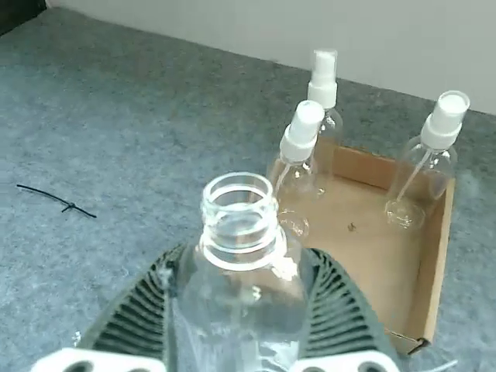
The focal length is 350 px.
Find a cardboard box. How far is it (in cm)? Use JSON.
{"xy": [395, 263], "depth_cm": 30.1}
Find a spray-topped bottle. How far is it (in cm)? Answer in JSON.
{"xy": [322, 85], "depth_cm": 26.1}
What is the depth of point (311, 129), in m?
0.216
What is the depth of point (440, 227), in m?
0.278
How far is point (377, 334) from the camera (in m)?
0.082
